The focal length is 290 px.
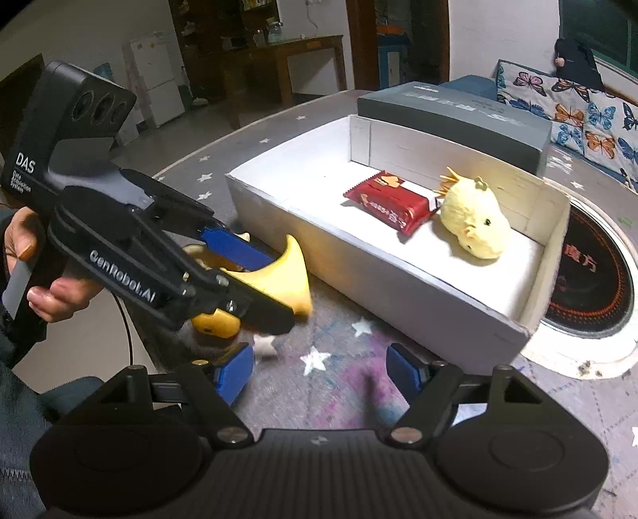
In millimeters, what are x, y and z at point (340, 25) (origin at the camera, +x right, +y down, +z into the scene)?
(178, -2062, 1803)

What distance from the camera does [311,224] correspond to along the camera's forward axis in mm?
196

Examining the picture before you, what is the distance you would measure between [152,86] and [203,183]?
12.838 ft

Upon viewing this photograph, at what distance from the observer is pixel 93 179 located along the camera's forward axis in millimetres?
123

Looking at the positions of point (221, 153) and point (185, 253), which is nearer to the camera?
point (185, 253)

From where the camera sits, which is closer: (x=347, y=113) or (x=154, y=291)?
(x=154, y=291)

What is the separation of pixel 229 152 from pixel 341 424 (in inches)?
18.28

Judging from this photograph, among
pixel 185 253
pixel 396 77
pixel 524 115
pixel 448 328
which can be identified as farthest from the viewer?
pixel 396 77

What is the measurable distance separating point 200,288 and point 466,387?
0.367ft

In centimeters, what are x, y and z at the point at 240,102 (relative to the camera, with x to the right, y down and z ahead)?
(-98.6, -215.9, 316.4)

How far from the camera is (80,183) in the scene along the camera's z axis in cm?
11.0

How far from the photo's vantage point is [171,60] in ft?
9.722

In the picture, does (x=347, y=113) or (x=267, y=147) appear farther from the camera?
(x=347, y=113)

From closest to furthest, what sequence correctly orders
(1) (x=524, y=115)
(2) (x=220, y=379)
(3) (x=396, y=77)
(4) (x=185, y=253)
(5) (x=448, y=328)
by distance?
1. (2) (x=220, y=379)
2. (4) (x=185, y=253)
3. (5) (x=448, y=328)
4. (1) (x=524, y=115)
5. (3) (x=396, y=77)

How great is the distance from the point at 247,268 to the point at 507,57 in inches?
83.22

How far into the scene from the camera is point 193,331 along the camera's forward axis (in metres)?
0.229

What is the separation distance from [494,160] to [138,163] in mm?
3129

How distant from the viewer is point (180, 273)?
120mm

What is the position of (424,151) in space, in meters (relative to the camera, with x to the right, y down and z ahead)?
(0.115, -0.135, 0.289)

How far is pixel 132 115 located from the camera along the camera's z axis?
3030 millimetres

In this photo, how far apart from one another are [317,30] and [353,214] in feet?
8.720

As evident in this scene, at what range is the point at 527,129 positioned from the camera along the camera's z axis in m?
0.289

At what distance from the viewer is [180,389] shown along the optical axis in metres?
0.083
